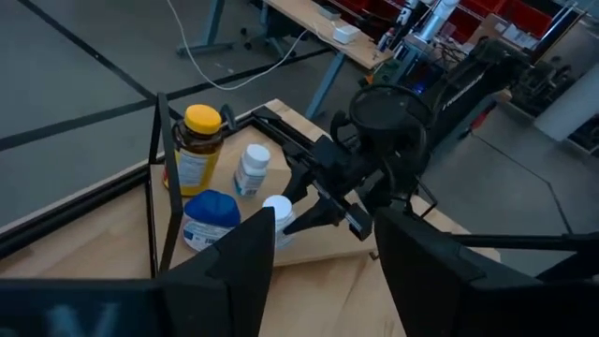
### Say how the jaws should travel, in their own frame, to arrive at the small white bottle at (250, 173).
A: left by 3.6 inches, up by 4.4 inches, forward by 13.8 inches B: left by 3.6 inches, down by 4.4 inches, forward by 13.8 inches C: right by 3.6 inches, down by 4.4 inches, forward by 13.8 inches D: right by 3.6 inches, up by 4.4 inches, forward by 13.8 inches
B

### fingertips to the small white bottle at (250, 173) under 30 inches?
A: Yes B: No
A

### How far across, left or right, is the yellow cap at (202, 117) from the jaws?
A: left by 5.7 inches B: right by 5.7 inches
A

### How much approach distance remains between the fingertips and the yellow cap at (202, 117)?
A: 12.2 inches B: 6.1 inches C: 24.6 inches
A

